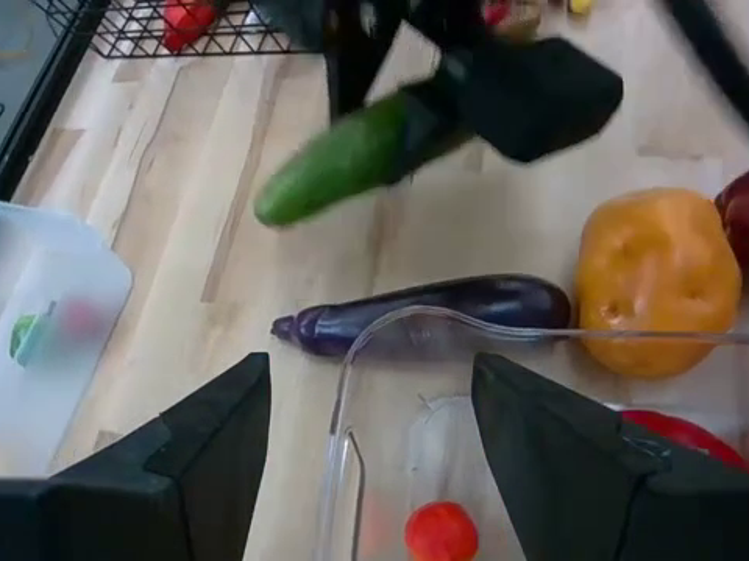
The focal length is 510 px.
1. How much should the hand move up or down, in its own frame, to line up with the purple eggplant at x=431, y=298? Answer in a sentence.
The gripper's vertical error to the purple eggplant at x=431, y=298, expressed in its own frame, is 42 mm down.
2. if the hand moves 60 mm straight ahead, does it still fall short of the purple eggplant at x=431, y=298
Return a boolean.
True
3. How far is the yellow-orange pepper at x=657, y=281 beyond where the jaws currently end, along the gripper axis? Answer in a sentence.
The remaining forward travel before the fingers are even with the yellow-orange pepper at x=657, y=281 is 106 mm.
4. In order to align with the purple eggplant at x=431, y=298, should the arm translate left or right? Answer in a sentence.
The purple eggplant at x=431, y=298 lies to the gripper's right.
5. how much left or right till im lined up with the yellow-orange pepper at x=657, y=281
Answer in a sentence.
Laterally, the yellow-orange pepper at x=657, y=281 lies away from the gripper tips by 131 mm right.
